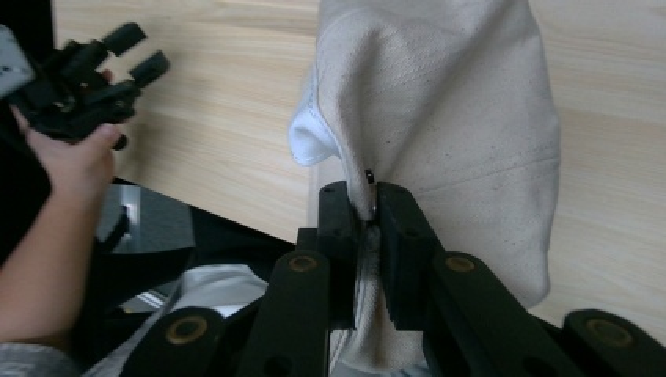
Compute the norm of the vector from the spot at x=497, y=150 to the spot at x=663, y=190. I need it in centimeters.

About 18.3 centimeters

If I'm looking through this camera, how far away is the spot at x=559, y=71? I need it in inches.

About 9.9 inches

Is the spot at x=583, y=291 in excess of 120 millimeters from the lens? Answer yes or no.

Yes

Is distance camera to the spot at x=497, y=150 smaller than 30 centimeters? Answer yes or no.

Yes

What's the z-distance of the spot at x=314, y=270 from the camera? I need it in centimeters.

About 6.9 centimeters

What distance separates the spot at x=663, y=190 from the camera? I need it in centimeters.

About 24.1 centimeters

